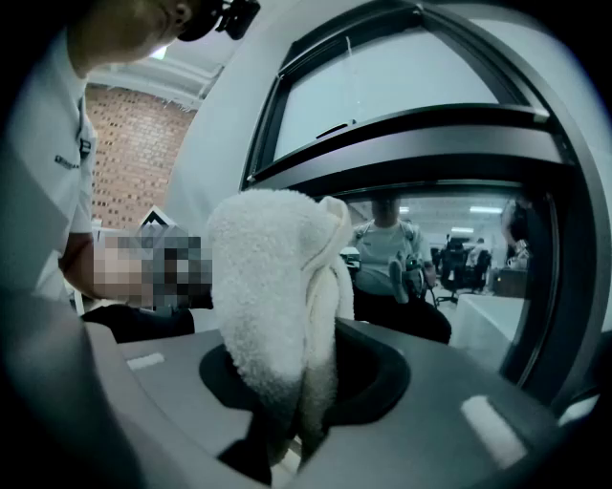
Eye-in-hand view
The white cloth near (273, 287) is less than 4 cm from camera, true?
no
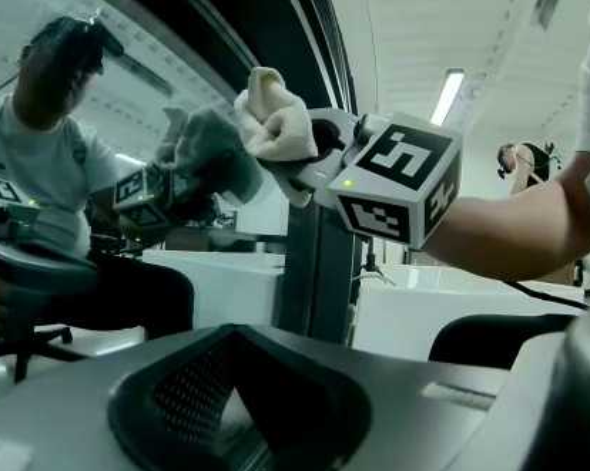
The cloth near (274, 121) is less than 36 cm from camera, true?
yes
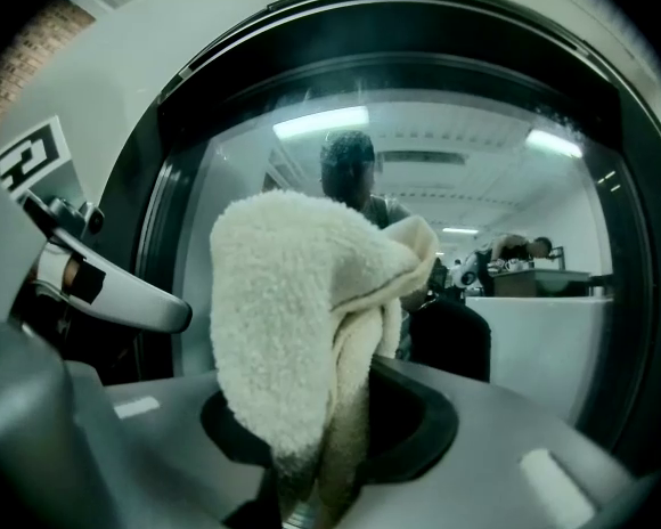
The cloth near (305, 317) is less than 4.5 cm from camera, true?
no
